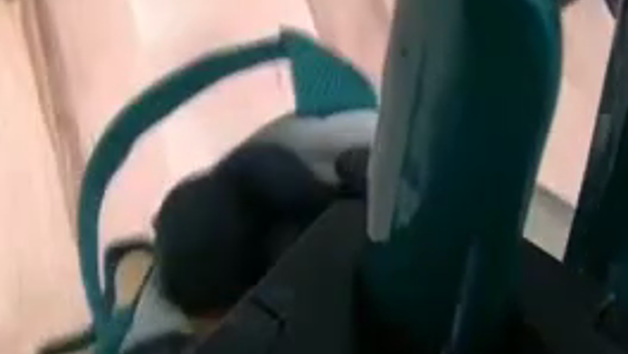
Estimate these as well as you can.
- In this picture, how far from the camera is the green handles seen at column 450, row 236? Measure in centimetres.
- 7.2 centimetres
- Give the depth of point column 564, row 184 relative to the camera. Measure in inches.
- 16.2 inches
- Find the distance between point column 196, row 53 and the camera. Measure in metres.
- 0.388 metres
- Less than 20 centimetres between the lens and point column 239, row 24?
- no
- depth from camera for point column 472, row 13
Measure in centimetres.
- 6.1 centimetres
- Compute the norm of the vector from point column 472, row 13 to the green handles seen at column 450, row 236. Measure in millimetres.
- 22 millimetres
